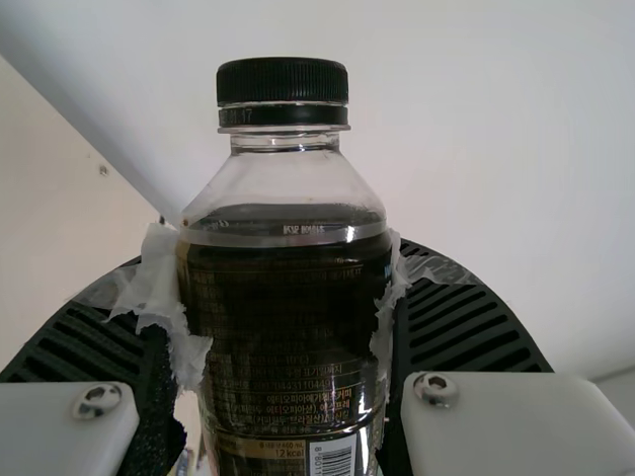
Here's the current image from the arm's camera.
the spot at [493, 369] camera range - 7.7 cm
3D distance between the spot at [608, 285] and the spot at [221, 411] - 100.0 cm
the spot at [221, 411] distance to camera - 10.2 cm
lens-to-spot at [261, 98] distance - 9.6 cm
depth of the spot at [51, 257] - 49.1 cm
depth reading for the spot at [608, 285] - 85.3 cm
